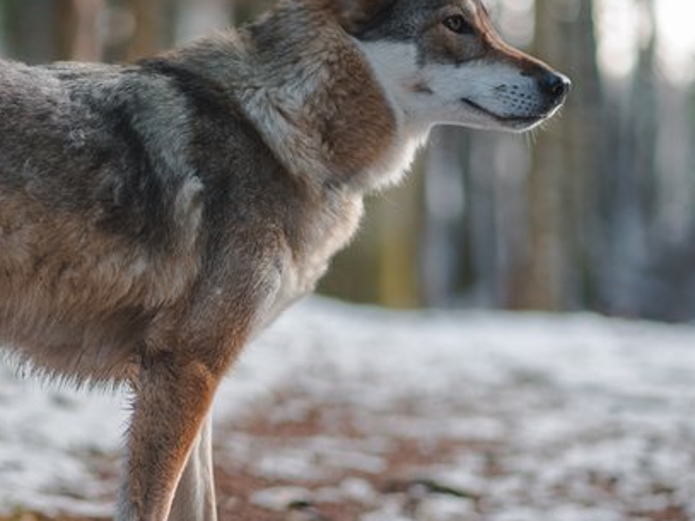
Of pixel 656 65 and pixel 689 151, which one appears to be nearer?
pixel 656 65

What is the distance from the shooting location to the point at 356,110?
4.11m

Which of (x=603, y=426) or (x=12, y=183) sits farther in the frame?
(x=603, y=426)

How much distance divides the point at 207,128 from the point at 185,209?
334mm

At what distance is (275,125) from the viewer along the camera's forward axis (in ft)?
12.8

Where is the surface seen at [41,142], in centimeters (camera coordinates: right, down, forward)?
(-92, -35, 335)

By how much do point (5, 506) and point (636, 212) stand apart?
1378 inches

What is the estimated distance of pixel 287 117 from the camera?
3.94 meters

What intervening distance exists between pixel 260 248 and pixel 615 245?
32.8 meters

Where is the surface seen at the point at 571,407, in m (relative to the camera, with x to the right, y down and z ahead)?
(1.61, 1.06, 8.64)

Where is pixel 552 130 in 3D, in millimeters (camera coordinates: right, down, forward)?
(3215, -2069, 18587)

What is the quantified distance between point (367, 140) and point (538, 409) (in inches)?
193

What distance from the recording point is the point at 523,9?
1143 inches

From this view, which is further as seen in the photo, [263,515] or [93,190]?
[263,515]

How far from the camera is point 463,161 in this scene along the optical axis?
104 ft

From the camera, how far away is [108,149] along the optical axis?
11.5ft

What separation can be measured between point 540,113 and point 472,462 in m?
3.40

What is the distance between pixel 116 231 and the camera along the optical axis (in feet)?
11.4

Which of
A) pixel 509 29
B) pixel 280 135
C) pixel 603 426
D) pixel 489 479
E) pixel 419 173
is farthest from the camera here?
pixel 509 29

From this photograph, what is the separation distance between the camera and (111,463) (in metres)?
6.17

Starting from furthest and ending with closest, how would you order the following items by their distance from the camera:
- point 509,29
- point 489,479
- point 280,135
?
point 509,29 → point 489,479 → point 280,135

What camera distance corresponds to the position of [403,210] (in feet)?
44.2

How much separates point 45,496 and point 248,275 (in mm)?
2328
